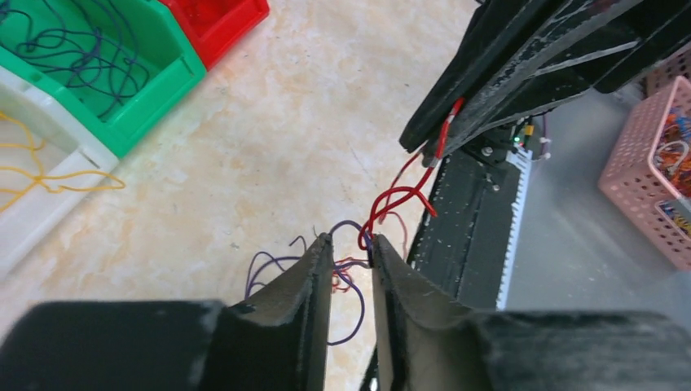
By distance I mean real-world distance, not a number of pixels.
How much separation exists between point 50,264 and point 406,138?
1.014 feet

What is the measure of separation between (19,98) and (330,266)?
27.8 cm

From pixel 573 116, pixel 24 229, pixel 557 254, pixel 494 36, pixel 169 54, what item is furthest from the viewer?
pixel 573 116

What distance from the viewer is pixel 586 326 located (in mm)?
33

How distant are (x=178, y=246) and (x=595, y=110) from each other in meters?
0.719

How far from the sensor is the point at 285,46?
0.434 metres

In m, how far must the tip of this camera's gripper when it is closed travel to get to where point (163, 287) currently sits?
0.223

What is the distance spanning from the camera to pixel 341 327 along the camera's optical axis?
34.0cm

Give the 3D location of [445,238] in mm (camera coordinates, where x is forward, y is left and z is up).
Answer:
(418, -112, -51)

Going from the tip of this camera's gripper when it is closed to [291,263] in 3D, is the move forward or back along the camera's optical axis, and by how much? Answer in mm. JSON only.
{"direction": "forward", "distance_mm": 193}

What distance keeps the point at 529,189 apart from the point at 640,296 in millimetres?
226

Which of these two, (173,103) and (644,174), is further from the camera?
(644,174)

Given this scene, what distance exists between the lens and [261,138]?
1.239 feet

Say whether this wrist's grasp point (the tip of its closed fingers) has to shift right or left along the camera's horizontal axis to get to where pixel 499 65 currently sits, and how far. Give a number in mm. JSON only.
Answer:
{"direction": "right", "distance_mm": 39}

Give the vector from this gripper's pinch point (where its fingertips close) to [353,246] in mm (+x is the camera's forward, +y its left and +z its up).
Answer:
(224, -2, -34)

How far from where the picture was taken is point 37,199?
0.246 metres

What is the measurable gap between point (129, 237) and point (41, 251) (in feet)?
0.195

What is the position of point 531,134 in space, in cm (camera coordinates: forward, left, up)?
(54.7, -28.2, 9.5)

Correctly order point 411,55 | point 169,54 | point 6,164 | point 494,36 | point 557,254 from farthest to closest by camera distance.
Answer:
1. point 411,55
2. point 557,254
3. point 169,54
4. point 6,164
5. point 494,36

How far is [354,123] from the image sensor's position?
1.414 feet

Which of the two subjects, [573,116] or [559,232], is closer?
[559,232]

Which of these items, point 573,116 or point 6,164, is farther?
point 573,116

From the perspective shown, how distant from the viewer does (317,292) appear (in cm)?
8.4

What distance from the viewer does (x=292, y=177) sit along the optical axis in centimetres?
37.5

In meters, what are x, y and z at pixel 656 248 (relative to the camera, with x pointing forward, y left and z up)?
(0.559, -0.490, -0.085)

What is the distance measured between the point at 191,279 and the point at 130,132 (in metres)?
0.136

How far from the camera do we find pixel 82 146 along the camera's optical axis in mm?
266
